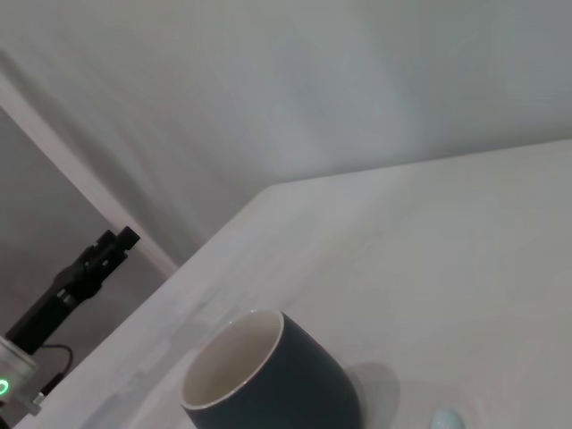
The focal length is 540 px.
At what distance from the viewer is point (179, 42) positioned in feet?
2.342

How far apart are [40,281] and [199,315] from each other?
4.221ft

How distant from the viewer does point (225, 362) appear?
381 millimetres

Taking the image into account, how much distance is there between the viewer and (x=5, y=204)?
1663 mm

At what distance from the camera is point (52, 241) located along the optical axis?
1728 millimetres

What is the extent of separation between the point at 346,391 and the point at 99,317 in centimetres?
158.8

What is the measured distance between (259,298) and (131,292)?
132.9 cm

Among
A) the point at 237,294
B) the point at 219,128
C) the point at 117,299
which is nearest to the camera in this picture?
the point at 237,294

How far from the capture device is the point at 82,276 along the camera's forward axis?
1.688 feet

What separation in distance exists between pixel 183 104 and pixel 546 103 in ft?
1.772

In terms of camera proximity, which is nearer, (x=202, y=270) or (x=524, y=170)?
(x=524, y=170)

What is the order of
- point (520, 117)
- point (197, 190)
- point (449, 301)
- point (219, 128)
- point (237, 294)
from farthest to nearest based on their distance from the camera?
point (197, 190) → point (219, 128) → point (237, 294) → point (520, 117) → point (449, 301)

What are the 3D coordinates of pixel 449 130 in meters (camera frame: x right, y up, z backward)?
(0.158, 0.085, -0.547)

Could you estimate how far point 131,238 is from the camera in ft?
1.744

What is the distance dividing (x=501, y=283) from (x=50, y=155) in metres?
1.506

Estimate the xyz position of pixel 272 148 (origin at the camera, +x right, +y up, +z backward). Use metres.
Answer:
(-0.029, 0.096, -0.772)

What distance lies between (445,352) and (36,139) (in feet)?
4.998

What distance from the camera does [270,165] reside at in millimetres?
813

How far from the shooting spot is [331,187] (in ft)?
2.322

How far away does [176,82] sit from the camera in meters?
0.802

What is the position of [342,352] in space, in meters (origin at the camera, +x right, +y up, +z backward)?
(0.039, -0.106, -0.420)

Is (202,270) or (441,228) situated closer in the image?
(441,228)
